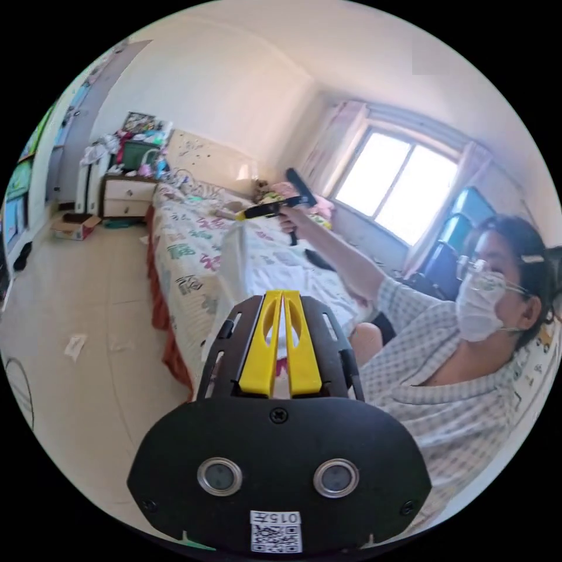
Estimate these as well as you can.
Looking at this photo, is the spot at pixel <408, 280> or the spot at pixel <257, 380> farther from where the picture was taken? The spot at pixel <408, 280>
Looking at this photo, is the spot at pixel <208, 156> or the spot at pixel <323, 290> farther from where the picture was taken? The spot at pixel <208, 156>
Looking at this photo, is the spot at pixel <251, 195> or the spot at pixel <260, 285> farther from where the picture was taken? The spot at pixel <251, 195>
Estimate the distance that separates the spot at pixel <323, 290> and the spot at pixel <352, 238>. Approximately 5.3 ft
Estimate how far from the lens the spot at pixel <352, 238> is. Approximately 6.8 ft
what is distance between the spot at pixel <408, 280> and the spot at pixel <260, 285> Approximately 5.0 ft
